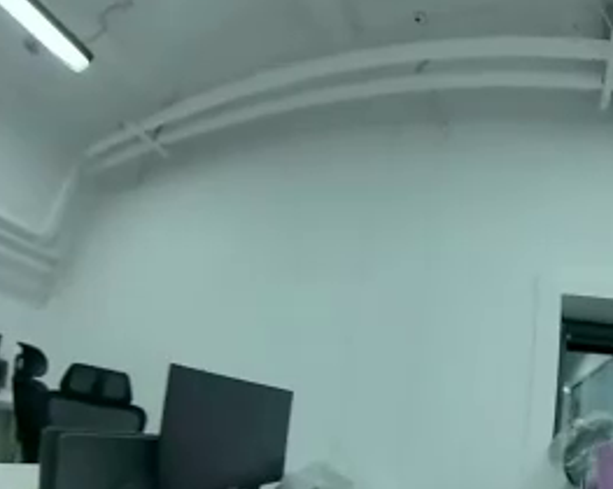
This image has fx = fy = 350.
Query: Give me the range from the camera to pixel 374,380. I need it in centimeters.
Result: 143.4 centimeters.
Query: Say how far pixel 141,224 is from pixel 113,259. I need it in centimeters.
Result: 36.5 centimeters.
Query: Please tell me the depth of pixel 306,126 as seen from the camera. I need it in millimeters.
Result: 2510 millimeters.
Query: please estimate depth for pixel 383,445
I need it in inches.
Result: 50.0 inches.
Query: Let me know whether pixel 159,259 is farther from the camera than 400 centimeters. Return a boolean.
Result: False
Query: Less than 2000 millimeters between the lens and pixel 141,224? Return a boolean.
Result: False
